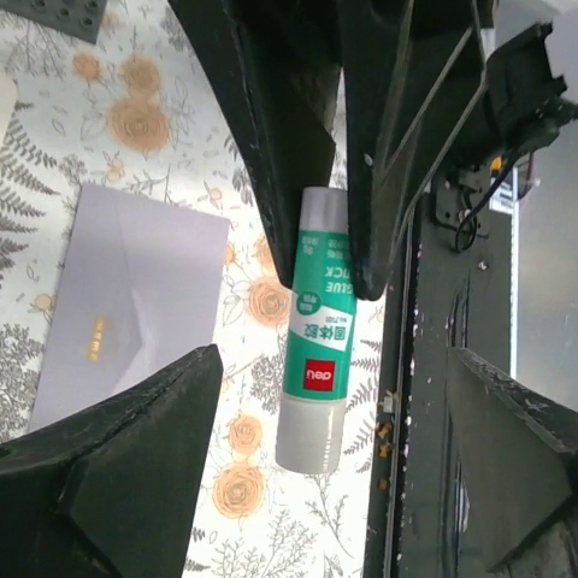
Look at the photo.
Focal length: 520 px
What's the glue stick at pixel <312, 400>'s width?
1.8cm
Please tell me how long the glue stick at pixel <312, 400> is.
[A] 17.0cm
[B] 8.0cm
B
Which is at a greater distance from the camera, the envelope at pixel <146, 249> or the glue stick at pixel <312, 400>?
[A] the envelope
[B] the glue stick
A
